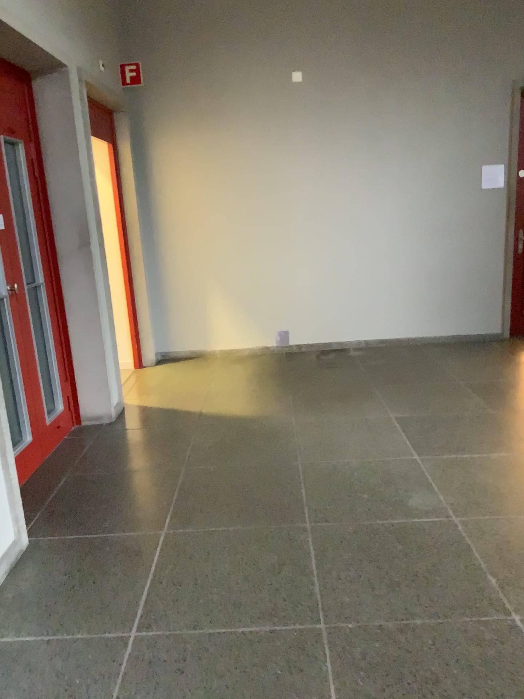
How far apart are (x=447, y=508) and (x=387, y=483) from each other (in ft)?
1.20

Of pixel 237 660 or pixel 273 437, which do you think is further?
pixel 273 437

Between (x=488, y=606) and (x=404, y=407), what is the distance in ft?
6.90

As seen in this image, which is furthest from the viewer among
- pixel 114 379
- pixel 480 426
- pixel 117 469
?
pixel 114 379

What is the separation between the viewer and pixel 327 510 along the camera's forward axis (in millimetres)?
2826

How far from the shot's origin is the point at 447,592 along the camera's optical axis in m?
2.20

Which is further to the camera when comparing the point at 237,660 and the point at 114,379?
the point at 114,379

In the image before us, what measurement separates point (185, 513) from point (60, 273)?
1.97m

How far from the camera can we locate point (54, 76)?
365 cm

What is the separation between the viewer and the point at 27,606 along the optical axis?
7.38 ft

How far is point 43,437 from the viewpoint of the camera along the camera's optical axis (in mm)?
3613

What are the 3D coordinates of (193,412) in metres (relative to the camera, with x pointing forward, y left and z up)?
(4.26, 0.49, -0.52)

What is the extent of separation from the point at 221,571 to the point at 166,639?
413 mm

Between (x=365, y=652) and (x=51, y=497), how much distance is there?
6.23ft

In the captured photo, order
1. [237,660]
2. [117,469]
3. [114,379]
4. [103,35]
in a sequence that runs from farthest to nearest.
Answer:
[103,35] → [114,379] → [117,469] → [237,660]

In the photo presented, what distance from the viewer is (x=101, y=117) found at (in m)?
4.83

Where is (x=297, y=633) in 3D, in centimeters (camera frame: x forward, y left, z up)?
(203, -13, -103)

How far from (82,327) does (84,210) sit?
816 mm

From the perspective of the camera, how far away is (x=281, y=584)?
2.30 m

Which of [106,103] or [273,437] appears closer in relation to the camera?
[273,437]

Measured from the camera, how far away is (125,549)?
2.60 m

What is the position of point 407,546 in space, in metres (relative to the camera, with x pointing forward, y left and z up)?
(2.50, -0.63, -0.88)

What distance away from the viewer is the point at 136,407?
14.5 feet
